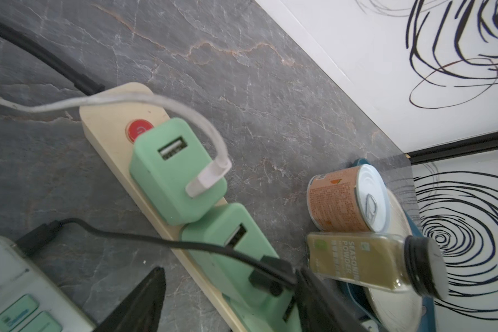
What distance lies between the can and the tips of the gripper?
165 mm

Say the move that gets the fingers lined up with the beige power strip.
72 mm left, then 62 mm up

Which way is the spice jar seen at <388, 262>, left or right of the gripper jaws?
right

Please report the distance between the lens and the spice jar seen at <388, 262>.
154 mm

How far ahead along the tool axis is the beige power strip from the TCP?
45 mm

